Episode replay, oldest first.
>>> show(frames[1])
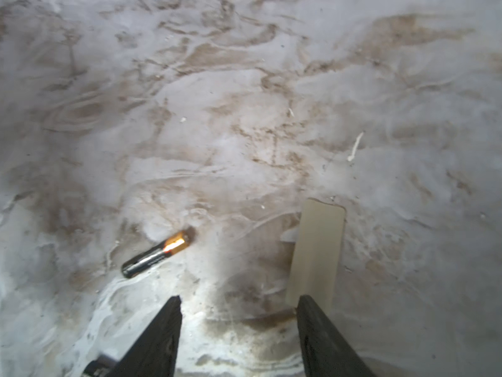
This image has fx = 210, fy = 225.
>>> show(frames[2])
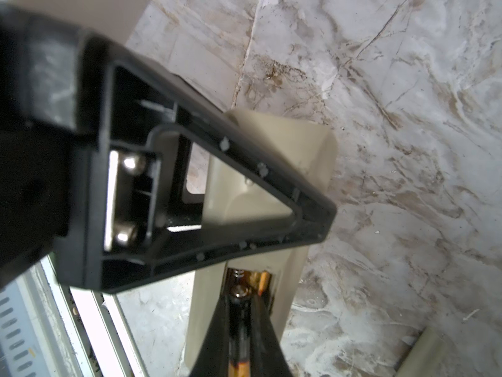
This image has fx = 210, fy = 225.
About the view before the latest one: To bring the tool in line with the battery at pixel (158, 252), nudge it left.
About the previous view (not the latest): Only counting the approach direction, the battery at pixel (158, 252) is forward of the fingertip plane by 34 mm.
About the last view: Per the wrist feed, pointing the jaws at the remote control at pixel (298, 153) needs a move up.
